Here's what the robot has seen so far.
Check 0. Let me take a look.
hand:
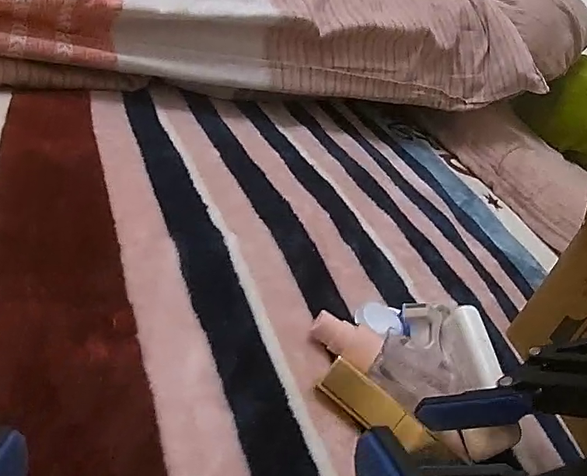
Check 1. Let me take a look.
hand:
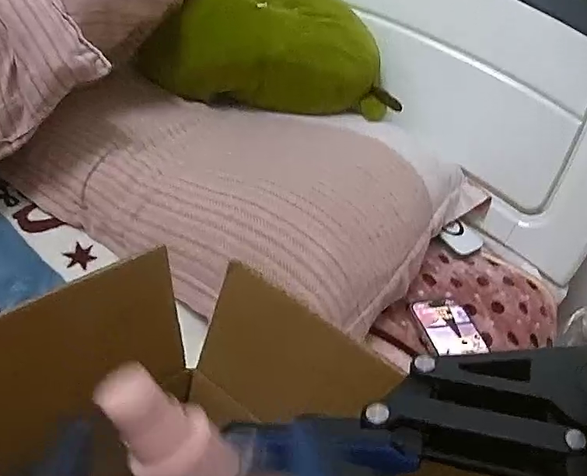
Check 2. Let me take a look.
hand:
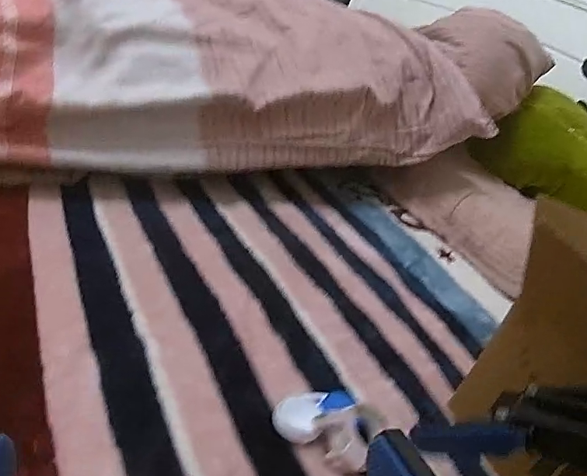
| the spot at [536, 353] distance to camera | 11.1 in |
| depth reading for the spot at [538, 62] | 29.4 in |
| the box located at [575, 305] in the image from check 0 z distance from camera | 11.7 in |
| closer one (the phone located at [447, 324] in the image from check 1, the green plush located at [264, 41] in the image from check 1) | the phone |
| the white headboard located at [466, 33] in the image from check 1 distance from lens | 23.4 in |
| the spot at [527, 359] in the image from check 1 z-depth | 5.6 in |
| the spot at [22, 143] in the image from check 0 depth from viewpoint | 11.6 in |
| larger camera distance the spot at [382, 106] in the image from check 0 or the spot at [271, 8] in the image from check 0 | the spot at [382, 106] in the image from check 0 |
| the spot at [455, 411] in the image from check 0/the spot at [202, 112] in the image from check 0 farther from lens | the spot at [202, 112] in the image from check 0 |
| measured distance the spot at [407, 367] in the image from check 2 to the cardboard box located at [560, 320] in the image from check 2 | 5.5 in |
